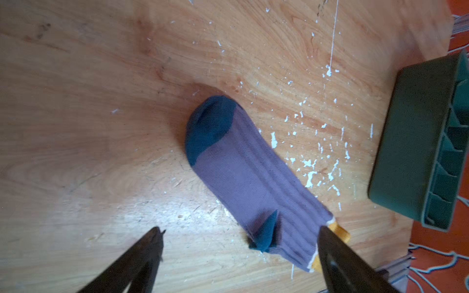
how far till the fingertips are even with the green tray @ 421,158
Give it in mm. 180 millimeters or so.
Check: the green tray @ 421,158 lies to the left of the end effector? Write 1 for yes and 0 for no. 0
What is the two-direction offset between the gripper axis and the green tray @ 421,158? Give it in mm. The gripper should go 325 millimeters right and 67 millimeters down.
